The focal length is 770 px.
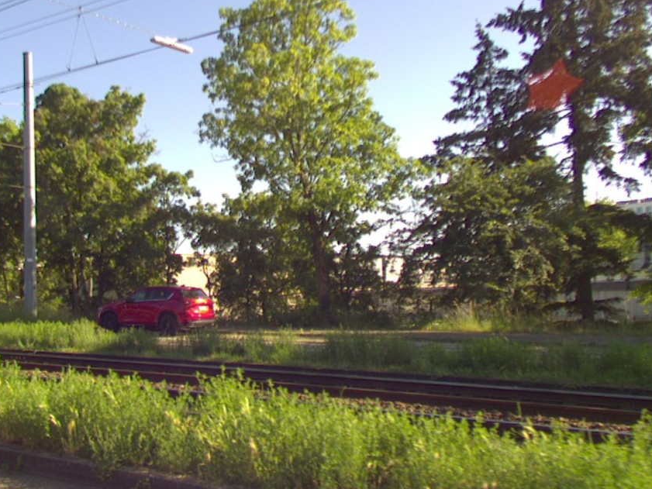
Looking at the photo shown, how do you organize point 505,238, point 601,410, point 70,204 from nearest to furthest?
point 601,410 → point 505,238 → point 70,204

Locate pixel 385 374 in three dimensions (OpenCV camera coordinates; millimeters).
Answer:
(881, 1949, 12122)

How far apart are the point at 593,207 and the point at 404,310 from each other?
26.5 ft

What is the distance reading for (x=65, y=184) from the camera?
3553 centimetres

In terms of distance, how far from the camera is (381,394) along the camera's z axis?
34.1ft

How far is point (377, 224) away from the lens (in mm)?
30413

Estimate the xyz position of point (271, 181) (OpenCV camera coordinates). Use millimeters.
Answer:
(-2176, -2417, 30765)

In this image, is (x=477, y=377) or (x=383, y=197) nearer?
(x=477, y=377)

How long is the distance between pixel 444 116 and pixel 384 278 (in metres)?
12.2

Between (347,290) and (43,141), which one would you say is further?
(43,141)

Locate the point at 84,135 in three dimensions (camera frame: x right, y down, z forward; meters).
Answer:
(-11.93, -5.34, 37.26)

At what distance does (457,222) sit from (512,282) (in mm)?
2780

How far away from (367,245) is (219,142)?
25.6ft

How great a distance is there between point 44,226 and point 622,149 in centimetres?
2758

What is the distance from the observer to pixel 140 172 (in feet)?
125

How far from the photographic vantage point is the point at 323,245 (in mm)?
30107

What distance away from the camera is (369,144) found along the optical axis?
3131 centimetres

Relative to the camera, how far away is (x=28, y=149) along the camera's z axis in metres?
30.3

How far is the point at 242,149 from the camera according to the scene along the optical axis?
29.0m

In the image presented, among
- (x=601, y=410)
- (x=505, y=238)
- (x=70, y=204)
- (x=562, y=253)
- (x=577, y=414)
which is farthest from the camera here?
(x=70, y=204)

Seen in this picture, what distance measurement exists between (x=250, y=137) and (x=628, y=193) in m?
17.4

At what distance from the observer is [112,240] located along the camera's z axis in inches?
1376

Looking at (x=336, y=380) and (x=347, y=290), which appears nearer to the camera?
(x=336, y=380)
